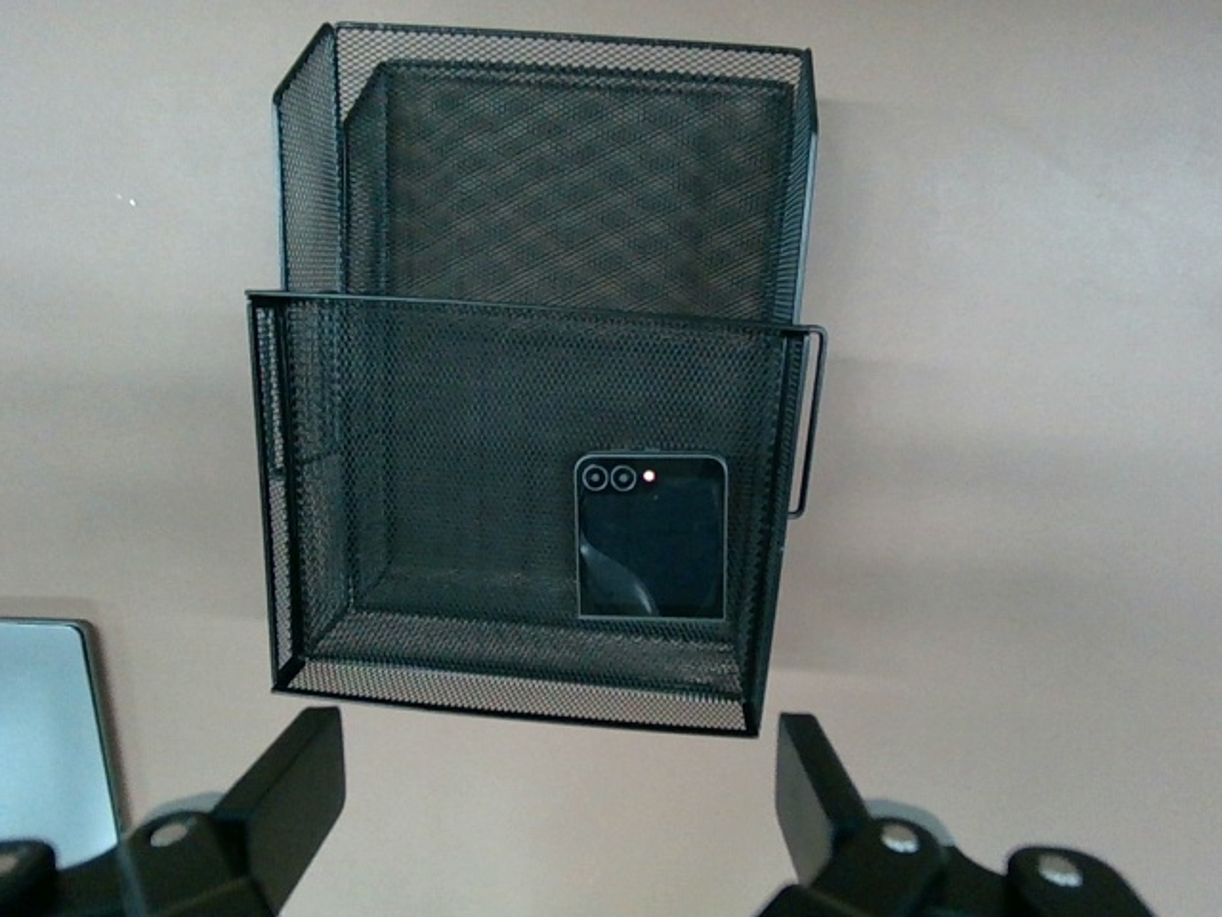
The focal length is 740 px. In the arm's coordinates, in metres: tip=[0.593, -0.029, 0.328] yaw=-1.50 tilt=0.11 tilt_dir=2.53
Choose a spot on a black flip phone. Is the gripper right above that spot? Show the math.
Black flip phone: at (652, 507)
Where the gripper would land: (616, 508)
Offset right in the picture ≈ 0.016 m
Offset up in the picture ≈ 0.001 m
Picture right, in the arm's axes = (cos(yaw), sin(yaw)) = (cos(-1.50), sin(-1.50)) = (0.071, -0.997)
Picture up, in the arm's axes = (-sin(yaw), cos(yaw)) = (0.997, 0.071)
Move = offset right × picture right + offset up × picture up = 0.016 × (0.071, -0.997) + 0.001 × (0.997, 0.071) = (0.002, -0.016) m
Target = tip + move = (0.593, -0.029) + (0.002, -0.016) = (0.595, -0.045) m
Distance to move = √(0.002² + (-0.016)²) = 0.016 m
Lined up (within 0.02 m)? 0.016 < 0.02, so yes
